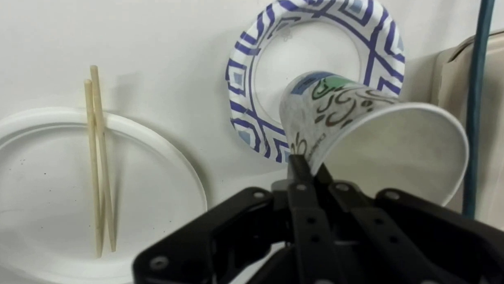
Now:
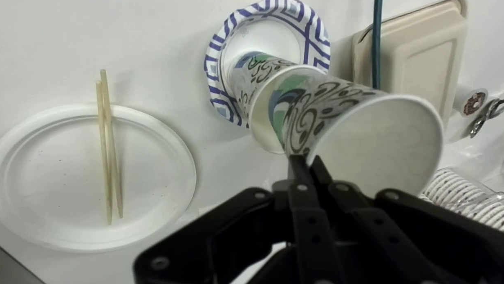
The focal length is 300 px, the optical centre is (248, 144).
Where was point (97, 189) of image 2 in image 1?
[86, 214]
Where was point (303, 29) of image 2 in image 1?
[367, 37]
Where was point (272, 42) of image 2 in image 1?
[324, 53]
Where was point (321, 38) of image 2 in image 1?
[394, 51]
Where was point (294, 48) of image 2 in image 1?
[352, 63]
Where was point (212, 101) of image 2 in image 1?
[233, 122]
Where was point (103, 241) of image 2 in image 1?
[89, 277]
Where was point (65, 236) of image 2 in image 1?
[45, 264]
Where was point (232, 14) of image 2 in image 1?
[270, 6]
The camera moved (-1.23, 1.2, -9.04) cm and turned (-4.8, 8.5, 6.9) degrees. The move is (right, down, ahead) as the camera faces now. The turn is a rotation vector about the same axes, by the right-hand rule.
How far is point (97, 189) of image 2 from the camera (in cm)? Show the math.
Match in image 1: (86, 214)
Lens distortion: small
With the camera's turn undone = (86, 214) rotated by (4.8, -8.5, -6.9) degrees = (36, 216)
Shift in x = 36 - 97 = -61 px
Pixels from centre = 36 - 248 = -212 px
Depth = (focal length * move right - pixels from centre * move ahead) / shift = (300 * (-1.23) - (-212) * (-9.04)) / (-61) = (-369 - 1916.48) / (-61) = -2285.48 / (-61) = 37.5 cm
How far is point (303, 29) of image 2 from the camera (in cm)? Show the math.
Match in image 1: (367, 37)
Lens distortion: small
With the camera's turn undone = (367, 37) rotated by (4.8, -8.5, -6.9) degrees = (306, 2)
Shift in y = 2 - 29 = -27 px
Pixels from centre = 2 - 144 = -142 px
Depth = (focal length * move down - pixels from centre * move ahead) / shift = (300 * 1.2 - (-142) * (-9.04)) / (-27) = (360 - 1283.68) / (-27) = -923.68 / (-27) = 34.2 cm
